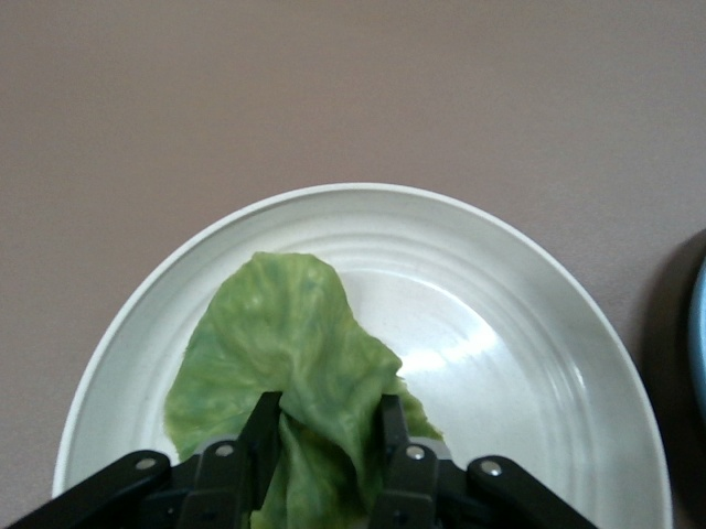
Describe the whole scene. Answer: A shiny white plate sits on a plain brownish-grey surface with a crinkled green leaf on it. Two black gripper fingers reach in from the bottom edge around the leaf. Part of a blue object with a dark shadow beside it shows at the right edge.
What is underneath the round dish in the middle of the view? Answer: The round dish is resting on a plain brownish-grey surface.
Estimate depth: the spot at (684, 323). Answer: 7.3 inches
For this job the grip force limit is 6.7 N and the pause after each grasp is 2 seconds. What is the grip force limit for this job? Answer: The grip force limit is 6.7 N.
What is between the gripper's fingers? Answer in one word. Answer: Lettuce
